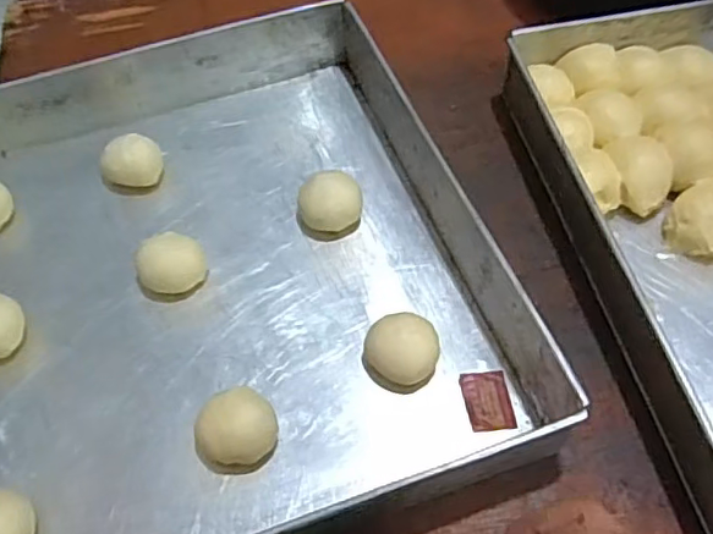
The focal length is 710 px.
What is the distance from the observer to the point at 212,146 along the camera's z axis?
2.008 feet

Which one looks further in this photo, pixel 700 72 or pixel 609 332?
pixel 700 72

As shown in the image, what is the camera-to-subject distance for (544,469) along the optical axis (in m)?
0.440

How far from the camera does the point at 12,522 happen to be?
407 millimetres

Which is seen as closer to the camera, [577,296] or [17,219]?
[577,296]

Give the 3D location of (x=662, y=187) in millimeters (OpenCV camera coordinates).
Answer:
(231, -60, 538)

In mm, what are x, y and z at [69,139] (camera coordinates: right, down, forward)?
(-250, -111, 614)

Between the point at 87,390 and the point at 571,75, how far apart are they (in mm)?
453

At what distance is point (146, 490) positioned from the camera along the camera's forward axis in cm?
44.0

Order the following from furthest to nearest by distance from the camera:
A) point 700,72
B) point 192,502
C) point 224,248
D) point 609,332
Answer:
point 700,72 > point 224,248 > point 609,332 > point 192,502

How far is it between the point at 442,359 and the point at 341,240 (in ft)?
0.413

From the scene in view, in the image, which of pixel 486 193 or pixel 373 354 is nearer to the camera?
pixel 373 354

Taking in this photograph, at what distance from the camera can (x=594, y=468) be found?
1.433 ft

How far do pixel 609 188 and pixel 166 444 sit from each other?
1.190 feet

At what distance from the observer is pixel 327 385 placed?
47.7 cm

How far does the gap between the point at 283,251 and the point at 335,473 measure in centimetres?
17.9

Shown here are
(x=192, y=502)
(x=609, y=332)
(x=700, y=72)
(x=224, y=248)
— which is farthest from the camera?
(x=700, y=72)

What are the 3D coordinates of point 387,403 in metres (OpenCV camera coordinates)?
(0.020, 0.090, 0.468)

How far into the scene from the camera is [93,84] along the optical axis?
0.590 metres

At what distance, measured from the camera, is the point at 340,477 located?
0.437m

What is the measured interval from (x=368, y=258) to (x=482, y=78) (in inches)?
9.08

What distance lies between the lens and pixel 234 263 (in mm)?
535

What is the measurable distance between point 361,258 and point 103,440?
21.9cm
